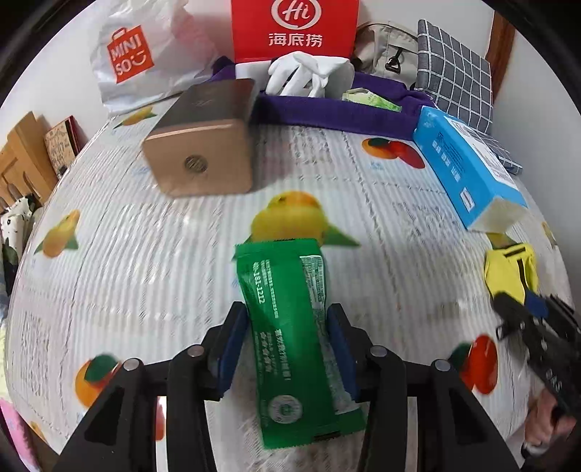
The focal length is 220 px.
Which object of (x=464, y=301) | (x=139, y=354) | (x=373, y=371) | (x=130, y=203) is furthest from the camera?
(x=130, y=203)

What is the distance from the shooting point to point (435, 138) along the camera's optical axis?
0.192m

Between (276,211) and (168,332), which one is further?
(276,211)

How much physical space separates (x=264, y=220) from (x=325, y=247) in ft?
0.156

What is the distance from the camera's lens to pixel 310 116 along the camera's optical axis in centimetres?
22.0

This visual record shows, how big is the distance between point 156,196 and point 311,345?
17.4cm

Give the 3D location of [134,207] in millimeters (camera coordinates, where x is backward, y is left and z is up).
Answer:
(-164, 137, 41)

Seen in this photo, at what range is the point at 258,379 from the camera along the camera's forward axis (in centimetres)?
10.0

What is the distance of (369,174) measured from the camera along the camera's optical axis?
0.195 metres

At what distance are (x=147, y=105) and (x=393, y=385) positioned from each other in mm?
487

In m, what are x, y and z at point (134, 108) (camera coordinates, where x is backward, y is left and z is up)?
(-0.280, 0.287, 0.272)

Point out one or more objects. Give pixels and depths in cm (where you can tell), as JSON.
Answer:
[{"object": "purple cloth", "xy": [326, 108], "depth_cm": 21.1}, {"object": "white plastic bag", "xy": [145, 61]}, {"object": "gold box", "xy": [203, 145], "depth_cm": 12.9}, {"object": "green packet", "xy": [290, 326], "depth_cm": 11.0}, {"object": "red paper bag", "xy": [295, 28]}, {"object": "fruit-print tablecloth", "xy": [145, 261], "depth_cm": 13.7}]

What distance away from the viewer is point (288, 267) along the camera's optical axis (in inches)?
5.06

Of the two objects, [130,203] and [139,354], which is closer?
[139,354]

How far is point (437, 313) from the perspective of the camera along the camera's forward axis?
12.7cm

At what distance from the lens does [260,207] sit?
167mm

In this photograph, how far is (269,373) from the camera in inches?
3.97

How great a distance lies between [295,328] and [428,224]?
148 millimetres
